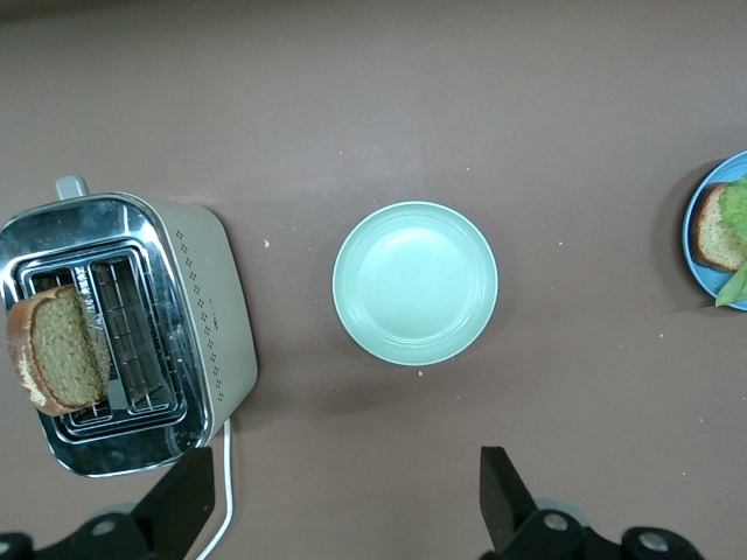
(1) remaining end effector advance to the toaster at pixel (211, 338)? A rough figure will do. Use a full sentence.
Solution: In the pointing direction, the distance still to close between the jaws and the toaster at pixel (211, 338) is 264 millimeters.
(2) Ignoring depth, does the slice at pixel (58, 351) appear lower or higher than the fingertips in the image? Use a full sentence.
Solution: In the image, the slice at pixel (58, 351) appears higher than the fingertips.
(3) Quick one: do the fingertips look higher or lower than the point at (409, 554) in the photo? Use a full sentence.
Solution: The fingertips are higher in the photo.
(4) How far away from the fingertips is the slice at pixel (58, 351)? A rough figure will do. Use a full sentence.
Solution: Measured from the fingertips, the slice at pixel (58, 351) is 322 millimeters away.
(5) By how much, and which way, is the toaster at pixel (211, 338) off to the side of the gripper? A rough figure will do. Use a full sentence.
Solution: The lateral shift required before the jaws line up with the toaster at pixel (211, 338) is 147 millimeters to the left.
